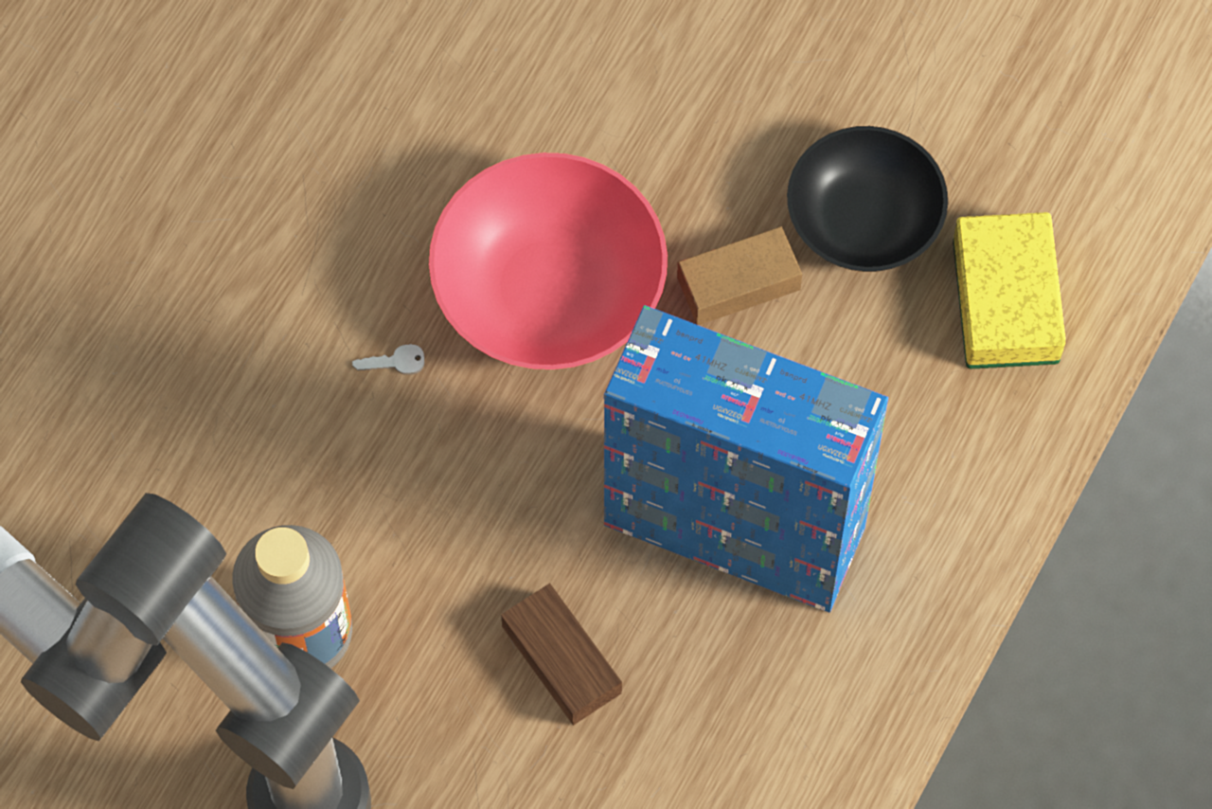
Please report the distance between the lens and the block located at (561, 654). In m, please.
Around 2.26 metres.

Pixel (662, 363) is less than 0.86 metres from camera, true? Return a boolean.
False

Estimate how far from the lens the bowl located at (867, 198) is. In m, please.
Around 2.40 metres.

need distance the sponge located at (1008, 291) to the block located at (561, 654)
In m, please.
Around 0.36 metres.

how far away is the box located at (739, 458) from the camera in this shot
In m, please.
Around 2.13 metres.

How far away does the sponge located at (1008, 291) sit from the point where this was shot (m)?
Around 2.34 metres.

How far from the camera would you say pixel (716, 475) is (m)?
Around 2.16 metres.

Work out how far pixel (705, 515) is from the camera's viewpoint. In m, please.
Around 2.23 metres.

